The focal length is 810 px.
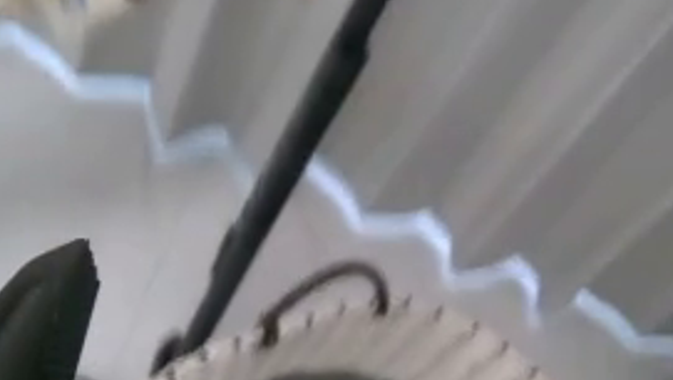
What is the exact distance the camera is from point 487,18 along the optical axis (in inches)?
47.81

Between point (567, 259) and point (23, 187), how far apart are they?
0.95 m

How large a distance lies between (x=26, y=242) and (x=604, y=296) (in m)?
1.05

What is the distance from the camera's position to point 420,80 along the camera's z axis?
1.30 m

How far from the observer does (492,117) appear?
132.8cm

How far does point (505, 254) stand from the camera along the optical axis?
4.941ft

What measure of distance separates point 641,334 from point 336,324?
1017mm

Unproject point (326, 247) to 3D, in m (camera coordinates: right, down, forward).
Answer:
(-0.018, 0.105, 1.429)

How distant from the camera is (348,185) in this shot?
1.48 metres

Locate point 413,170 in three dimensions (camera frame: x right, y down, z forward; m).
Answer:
(0.134, -0.031, 1.414)

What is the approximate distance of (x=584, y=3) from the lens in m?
1.18

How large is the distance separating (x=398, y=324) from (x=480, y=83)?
562 millimetres

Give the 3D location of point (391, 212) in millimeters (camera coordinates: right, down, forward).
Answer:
(101, 45, 1489)

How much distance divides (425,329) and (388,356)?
0.07 m

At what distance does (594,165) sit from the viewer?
1341 millimetres

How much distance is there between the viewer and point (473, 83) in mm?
1283

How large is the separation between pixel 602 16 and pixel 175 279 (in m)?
0.75

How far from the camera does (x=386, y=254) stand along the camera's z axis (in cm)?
147.9
